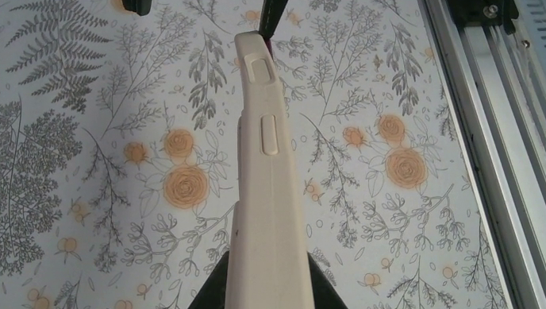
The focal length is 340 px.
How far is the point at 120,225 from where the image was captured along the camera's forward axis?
0.286 m

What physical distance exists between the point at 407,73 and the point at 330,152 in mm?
123

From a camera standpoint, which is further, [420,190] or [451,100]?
[451,100]

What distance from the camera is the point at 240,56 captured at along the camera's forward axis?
13.1cm

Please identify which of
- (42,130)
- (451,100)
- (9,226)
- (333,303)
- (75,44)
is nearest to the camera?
(333,303)

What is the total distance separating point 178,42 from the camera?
34.4 cm

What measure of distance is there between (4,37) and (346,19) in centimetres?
35.2

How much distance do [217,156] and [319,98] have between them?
0.380 ft

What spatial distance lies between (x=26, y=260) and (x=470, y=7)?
1.629 ft

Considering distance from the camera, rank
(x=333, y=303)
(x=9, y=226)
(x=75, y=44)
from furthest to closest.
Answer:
1. (x=75, y=44)
2. (x=9, y=226)
3. (x=333, y=303)

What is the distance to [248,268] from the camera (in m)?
0.066

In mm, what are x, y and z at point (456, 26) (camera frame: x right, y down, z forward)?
(203, -142, 382)

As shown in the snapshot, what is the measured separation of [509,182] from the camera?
331 mm

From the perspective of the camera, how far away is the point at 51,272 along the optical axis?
0.884ft

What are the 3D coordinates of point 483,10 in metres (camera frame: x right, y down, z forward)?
(0.231, -0.158, 0.378)

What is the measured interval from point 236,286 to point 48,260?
27.9cm

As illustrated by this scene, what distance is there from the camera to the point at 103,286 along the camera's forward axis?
0.271m

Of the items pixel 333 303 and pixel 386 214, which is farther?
pixel 386 214

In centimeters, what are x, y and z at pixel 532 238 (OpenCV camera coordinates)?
(23.2, 7.5, 31.6)

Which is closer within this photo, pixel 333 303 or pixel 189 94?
pixel 333 303

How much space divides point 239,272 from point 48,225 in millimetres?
283

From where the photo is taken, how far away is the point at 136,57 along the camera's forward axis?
33.4 centimetres

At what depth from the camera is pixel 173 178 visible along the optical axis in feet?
0.992
